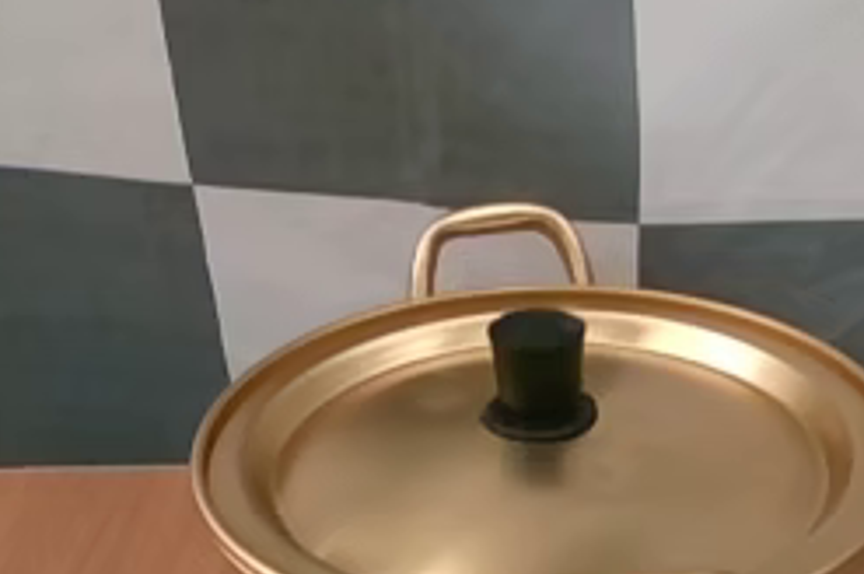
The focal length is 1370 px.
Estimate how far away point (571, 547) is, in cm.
29.3
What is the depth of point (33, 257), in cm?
50.9
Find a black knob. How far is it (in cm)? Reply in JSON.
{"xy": [536, 404], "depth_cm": 32.2}
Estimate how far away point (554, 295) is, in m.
0.402
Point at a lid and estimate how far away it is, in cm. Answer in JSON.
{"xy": [438, 456], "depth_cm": 32.6}
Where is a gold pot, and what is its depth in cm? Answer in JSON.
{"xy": [554, 526], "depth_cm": 29.8}
